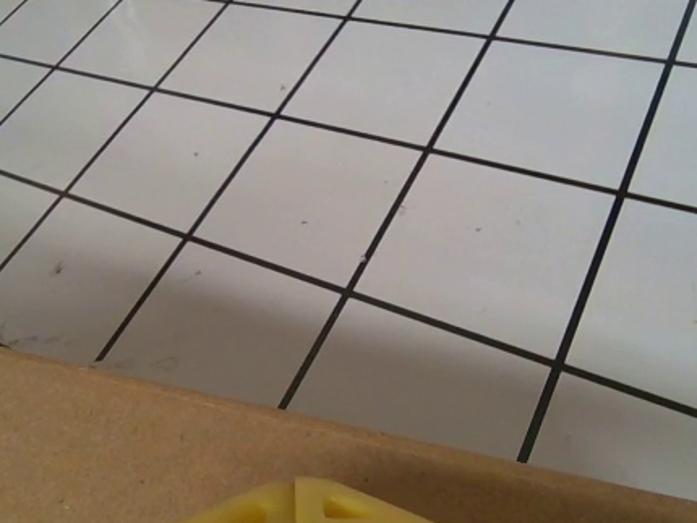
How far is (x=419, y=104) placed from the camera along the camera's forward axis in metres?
0.384

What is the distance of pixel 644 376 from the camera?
0.271m

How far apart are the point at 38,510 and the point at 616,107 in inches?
13.57

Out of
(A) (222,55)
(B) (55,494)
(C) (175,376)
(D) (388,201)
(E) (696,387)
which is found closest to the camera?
(B) (55,494)

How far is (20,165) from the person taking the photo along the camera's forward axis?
0.408m

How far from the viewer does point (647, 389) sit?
10.53 inches

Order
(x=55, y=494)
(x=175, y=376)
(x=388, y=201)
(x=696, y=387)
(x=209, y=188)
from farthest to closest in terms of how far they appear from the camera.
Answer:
(x=209, y=188) > (x=388, y=201) > (x=175, y=376) > (x=696, y=387) > (x=55, y=494)

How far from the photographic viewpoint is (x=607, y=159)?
13.34 inches

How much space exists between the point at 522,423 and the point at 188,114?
278mm

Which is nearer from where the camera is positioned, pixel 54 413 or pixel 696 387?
pixel 54 413

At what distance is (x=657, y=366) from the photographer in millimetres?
272

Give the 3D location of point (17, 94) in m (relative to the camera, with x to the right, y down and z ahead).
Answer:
(-0.247, -0.125, 0.456)

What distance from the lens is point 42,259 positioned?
0.355 m

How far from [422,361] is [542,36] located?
228 mm

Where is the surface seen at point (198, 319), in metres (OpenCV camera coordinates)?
(-0.076, 0.029, 0.316)

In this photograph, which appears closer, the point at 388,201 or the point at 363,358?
the point at 363,358

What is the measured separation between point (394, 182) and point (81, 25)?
31.6cm

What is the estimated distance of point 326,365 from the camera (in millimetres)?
292

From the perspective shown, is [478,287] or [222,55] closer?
[478,287]

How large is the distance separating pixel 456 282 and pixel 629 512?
0.216m

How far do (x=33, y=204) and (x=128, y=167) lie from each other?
0.213 feet

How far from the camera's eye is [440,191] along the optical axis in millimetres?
343

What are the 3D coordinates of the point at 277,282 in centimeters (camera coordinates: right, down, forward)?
(-3.6, 1.1, 32.3)
